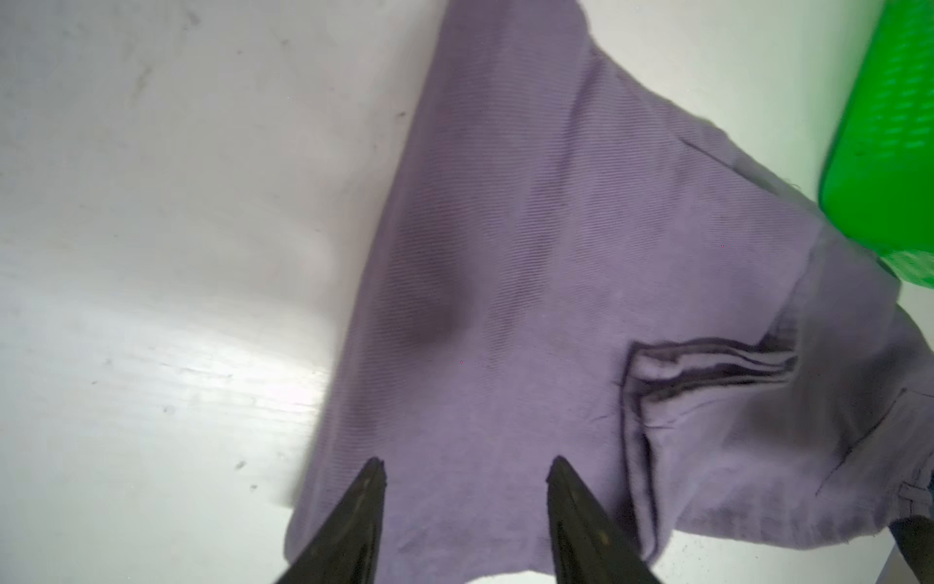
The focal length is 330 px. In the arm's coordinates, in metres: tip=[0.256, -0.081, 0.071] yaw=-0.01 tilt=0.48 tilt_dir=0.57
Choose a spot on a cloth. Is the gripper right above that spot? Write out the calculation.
Cloth: at (618, 307)
Where the gripper would land: (411, 376)
Offset right in the image: about 0.100 m
Offset up in the image: about 0.025 m
Image right, in the arm's axes = (cos(yaw), sin(yaw)) = (cos(-0.01), sin(-0.01)) = (1.000, -0.010)
Image up, in the arm's axes = (-sin(yaw), cos(yaw)) = (0.010, 1.000)
Move = offset right * image right + offset up * image up = 0.100 * (1.000, -0.010) + 0.025 * (0.010, 1.000) = (0.100, 0.024) m
Goal = tip + move = (0.256, -0.081) + (0.100, 0.024) = (0.356, -0.057) m
Length of the move = sqrt(0.100^2 + 0.024^2) = 0.103 m
Lined up (within 0.02 m)? 0.103 >= 0.02, so no
